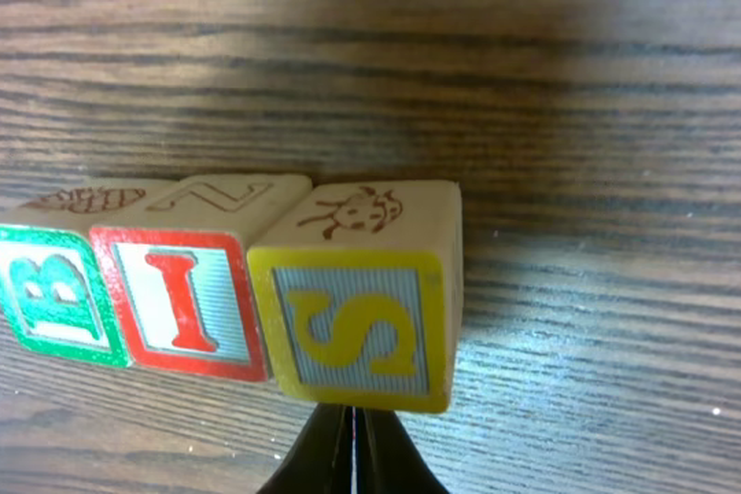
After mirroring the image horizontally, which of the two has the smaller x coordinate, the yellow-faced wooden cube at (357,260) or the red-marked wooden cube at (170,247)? The yellow-faced wooden cube
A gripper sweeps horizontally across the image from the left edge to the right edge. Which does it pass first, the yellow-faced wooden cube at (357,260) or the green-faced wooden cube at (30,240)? The green-faced wooden cube
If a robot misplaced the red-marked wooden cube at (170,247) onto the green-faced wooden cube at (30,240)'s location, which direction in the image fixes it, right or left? Right
